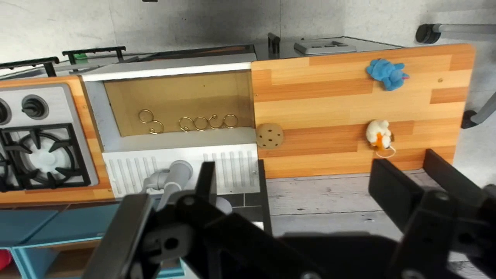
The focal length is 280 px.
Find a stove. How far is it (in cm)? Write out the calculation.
Location: (45, 156)
Edges: (42, 85), (49, 188)
Apparent span = √((49 − 42)² + (188 − 85)²) = 103 px
Physical span ≈ 21.7 cm
Depth = focal length × physical span ÷ apparent span = 280 × 21.7 ÷ 103 = 59.0 cm
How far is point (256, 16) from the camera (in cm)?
103.2
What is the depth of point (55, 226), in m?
0.521
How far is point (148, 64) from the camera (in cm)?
63.3
